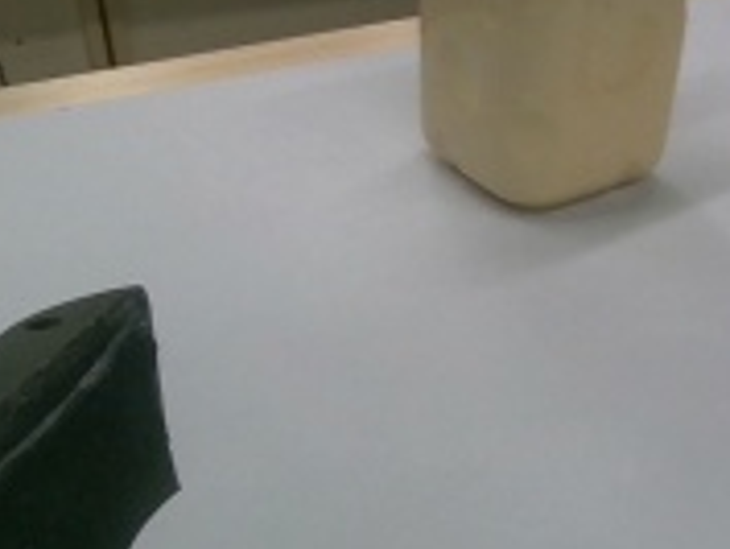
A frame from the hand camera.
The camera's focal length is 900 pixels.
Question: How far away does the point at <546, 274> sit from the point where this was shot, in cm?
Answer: The depth is 29.8 cm.

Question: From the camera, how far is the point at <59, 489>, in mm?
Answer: It's roughly 76 mm from the lens.

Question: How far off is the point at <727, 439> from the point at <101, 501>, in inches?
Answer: Roughly 7.5 in in a straight line.

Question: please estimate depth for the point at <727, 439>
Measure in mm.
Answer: I'd estimate 228 mm.

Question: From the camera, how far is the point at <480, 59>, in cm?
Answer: 31.0 cm from the camera.

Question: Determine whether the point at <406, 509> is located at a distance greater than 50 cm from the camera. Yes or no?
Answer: no

